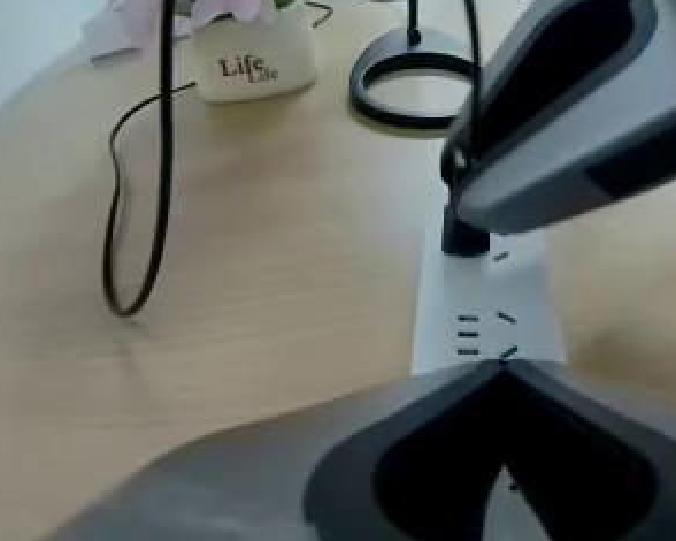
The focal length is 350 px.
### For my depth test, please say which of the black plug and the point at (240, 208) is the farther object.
The point at (240, 208)

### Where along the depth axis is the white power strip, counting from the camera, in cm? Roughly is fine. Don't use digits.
Thirteen centimetres

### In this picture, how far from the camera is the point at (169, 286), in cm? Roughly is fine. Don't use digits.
Twenty-one centimetres

